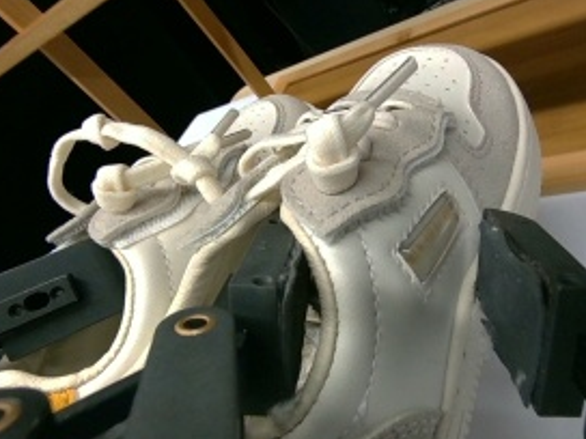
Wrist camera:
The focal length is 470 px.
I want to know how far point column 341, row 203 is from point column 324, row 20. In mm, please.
Looks like 1751 mm.
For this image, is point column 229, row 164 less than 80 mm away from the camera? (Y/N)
N
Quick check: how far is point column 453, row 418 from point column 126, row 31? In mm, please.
Best guess: 1575 mm.
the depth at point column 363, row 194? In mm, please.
91 mm from the camera.
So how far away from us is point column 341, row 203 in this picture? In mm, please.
About 90 mm from the camera.
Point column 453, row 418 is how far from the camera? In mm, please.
Around 87 mm.
